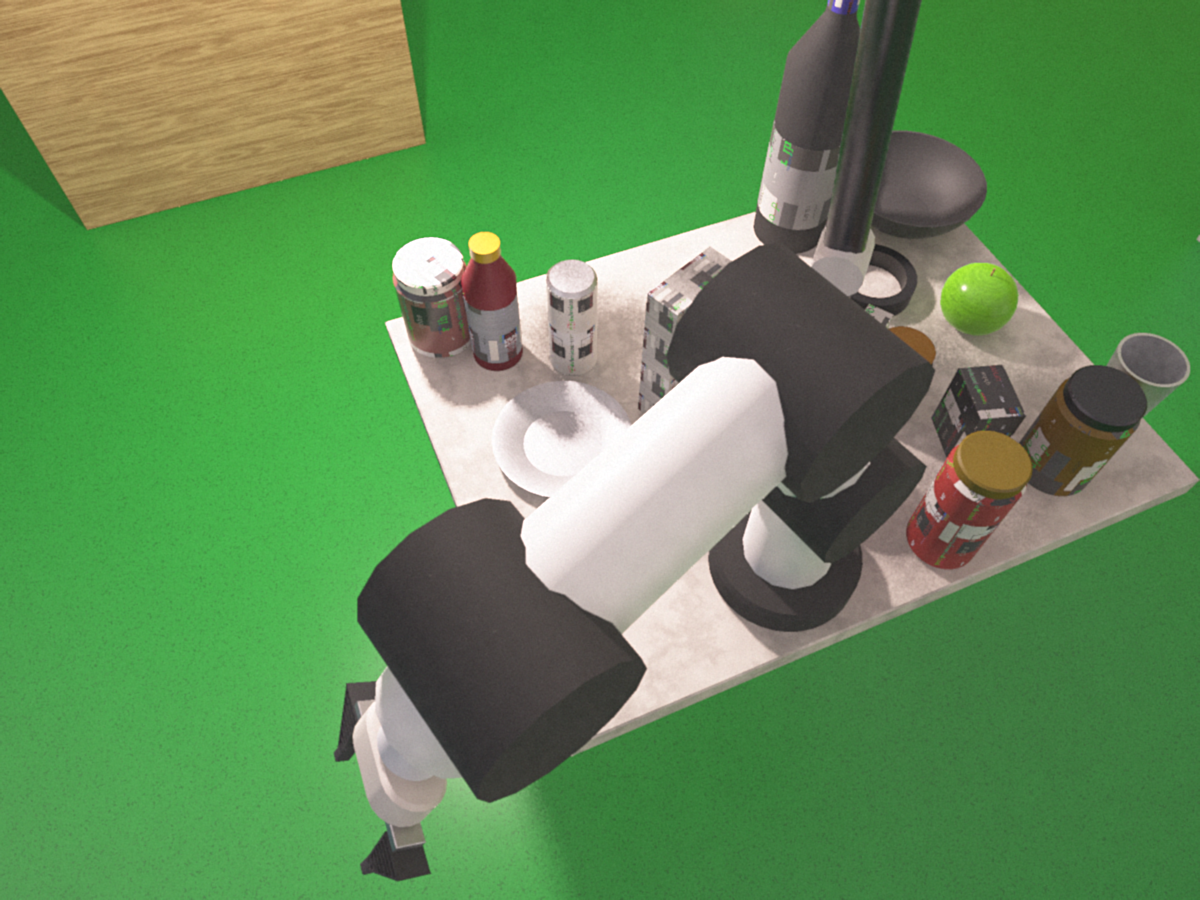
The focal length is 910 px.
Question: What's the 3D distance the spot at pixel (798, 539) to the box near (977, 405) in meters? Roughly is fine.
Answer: 0.3

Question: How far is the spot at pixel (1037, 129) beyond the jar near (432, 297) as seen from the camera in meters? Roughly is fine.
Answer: 1.5

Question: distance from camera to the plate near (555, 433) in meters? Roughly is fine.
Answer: 1.0

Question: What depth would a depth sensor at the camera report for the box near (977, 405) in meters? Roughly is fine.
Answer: 0.9

